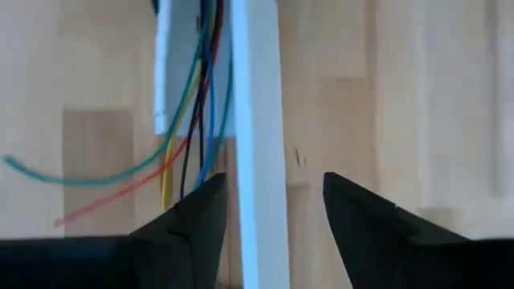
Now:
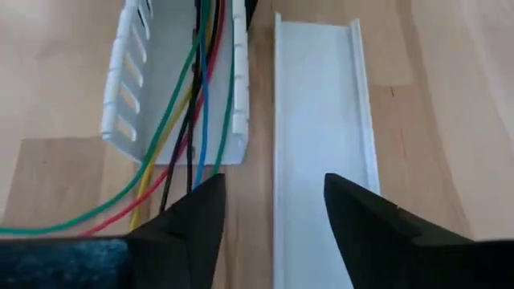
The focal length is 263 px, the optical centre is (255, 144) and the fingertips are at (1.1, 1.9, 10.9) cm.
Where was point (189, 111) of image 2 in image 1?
[199, 92]
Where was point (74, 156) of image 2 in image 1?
[110, 127]
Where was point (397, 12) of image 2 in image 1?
[363, 11]
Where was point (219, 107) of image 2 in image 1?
[222, 90]
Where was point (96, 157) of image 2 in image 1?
[127, 127]
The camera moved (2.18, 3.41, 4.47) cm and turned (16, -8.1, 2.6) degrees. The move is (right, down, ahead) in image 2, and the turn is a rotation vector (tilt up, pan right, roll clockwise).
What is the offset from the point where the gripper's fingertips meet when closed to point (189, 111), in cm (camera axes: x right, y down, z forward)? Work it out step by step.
In image 1: (199, 92)
Lens distortion: small
Corrected for the turn = (199, 92) rotated by (-16, 8.1, -2.6) degrees = (237, 168)
Parallax in y = 168 - 111 = 57 px
Pixels from centre = 168 - 144 = 24 px
Depth = (focal length * move down - pixels from centre * move ahead) / parallax = (263 * 3.41 - 24 * 4.47) / 57 = (896.83 - 107.28) / 57 = 789.55 / 57 = 13.9 cm
Right of the camera = (x - centre x) * depth / focal length = (189 - 255) * 13.9 / 263 = -3.5 cm
Down from the camera = (y - centre y) * depth / focal length = (111 - 144) * 13.9 / 263 = -1.7 cm
Offset = (right, down, depth) - fingertips = (-3.5, -1.7, 13.9) - (1.1, 1.9, 10.9) = (-4.6, -3.6, 3.0) cm
Between the fingers? no
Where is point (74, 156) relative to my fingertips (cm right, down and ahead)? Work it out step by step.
In image 1: (110, 127)
Lens distortion: small
Corrected for the turn = (110, 127) rotated by (-16, 8.1, -2.6) degrees = (154, 206)
Parallax in x = 154 - 74 = 80 px
Pixels from centre = 154 - 255 = -101 px
Depth = (focal length * move right - pixels from centre * move ahead) / parallax = (263 * 2.18 - (-101) * 4.47) / 80 = (573.34 - (-451.47)) / 80 = 1024.81 / 80 = 12.8 cm
Right of the camera: about -9.0 cm
Down from the camera: about 0.6 cm
Offset = (right, down, depth) - fingertips = (-9.0, 0.6, 12.8) - (1.1, 1.9, 10.9) = (-10.1, -1.3, 1.9) cm
Between the fingers? no
